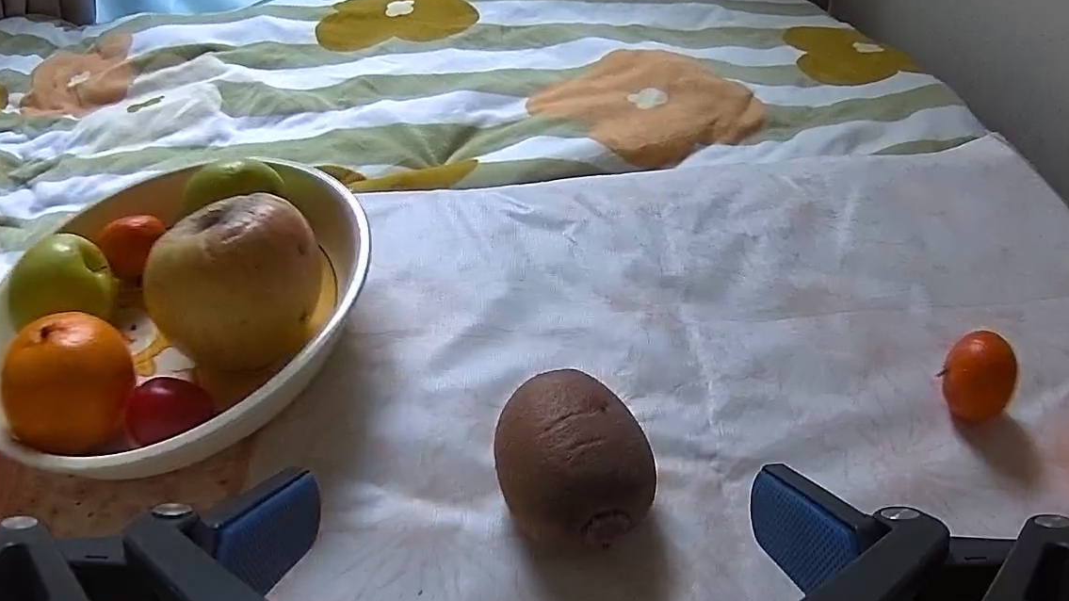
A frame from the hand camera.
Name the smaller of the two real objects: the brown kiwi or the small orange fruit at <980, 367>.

the small orange fruit

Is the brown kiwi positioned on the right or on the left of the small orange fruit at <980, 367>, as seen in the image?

left

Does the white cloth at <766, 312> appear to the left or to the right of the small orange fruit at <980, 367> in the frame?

left

